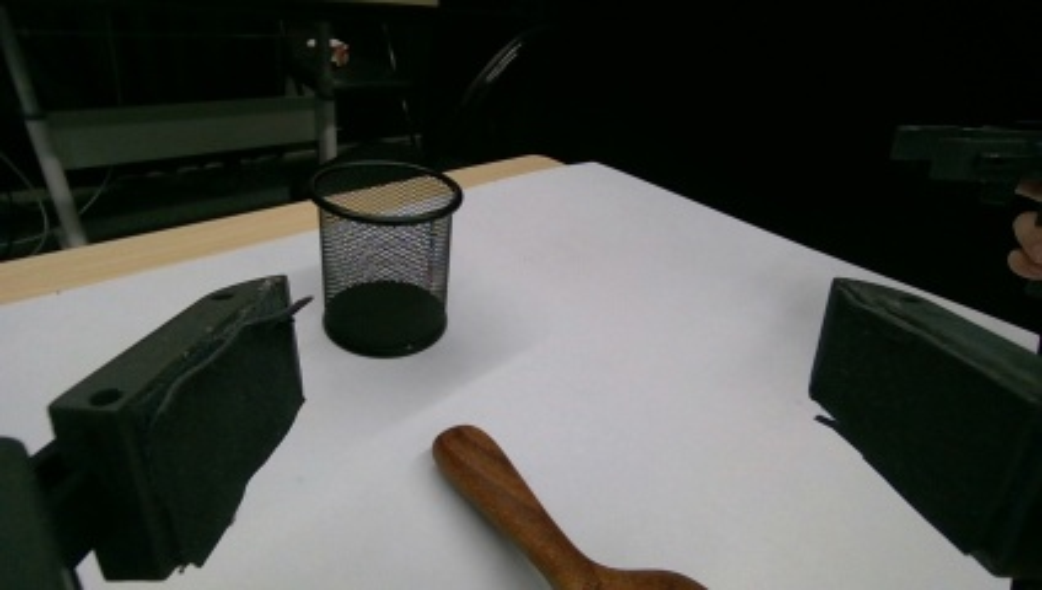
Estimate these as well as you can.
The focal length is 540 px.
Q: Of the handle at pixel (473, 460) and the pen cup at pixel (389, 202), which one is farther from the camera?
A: The pen cup.
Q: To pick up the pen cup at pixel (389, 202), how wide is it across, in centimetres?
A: 7.3 cm.
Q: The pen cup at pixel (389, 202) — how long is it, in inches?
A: 5.0 in.
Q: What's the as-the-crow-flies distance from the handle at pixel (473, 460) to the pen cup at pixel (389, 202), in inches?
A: 7.4 in.
